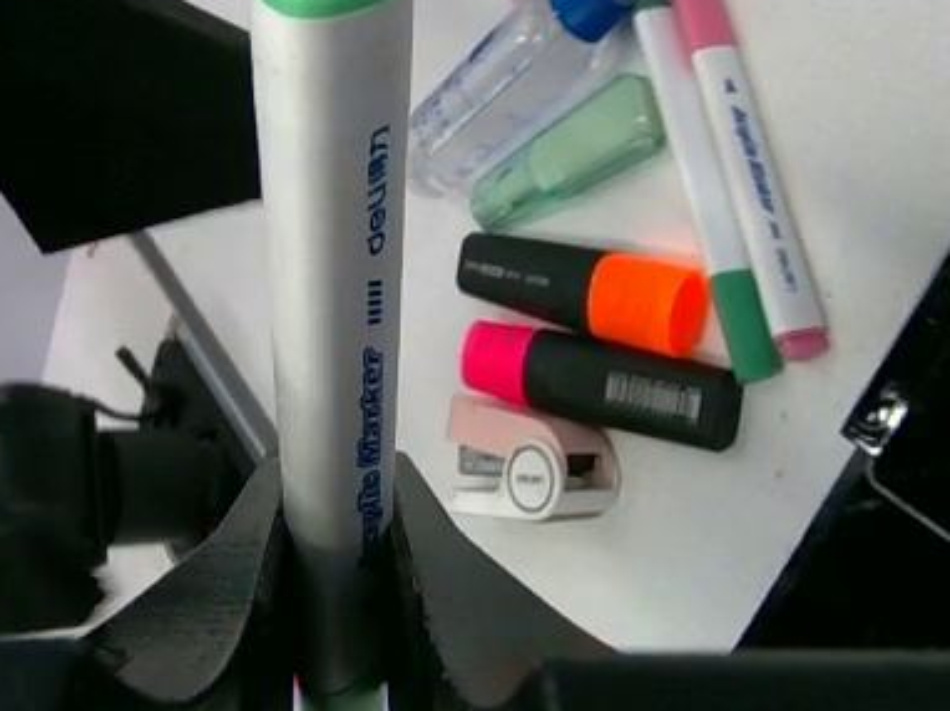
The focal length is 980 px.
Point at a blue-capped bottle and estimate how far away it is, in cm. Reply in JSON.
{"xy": [540, 63], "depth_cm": 31.6}
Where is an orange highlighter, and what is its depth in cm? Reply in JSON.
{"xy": [627, 299], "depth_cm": 29.0}
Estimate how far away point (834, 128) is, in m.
0.254
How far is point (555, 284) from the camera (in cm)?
31.6
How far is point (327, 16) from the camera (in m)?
0.071
